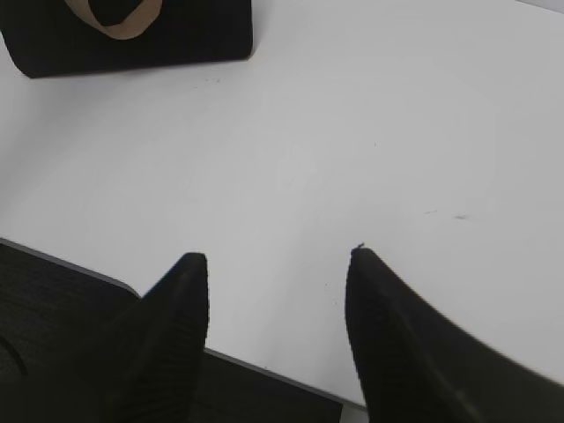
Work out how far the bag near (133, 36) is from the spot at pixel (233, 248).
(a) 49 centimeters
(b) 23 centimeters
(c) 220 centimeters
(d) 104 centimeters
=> b
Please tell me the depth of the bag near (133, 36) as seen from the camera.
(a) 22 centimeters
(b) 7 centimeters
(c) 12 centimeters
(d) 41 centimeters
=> d
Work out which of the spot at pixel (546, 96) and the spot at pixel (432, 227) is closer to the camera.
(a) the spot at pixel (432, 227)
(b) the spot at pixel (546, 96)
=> a
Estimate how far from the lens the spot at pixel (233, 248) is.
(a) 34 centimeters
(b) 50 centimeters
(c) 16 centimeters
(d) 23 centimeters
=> a
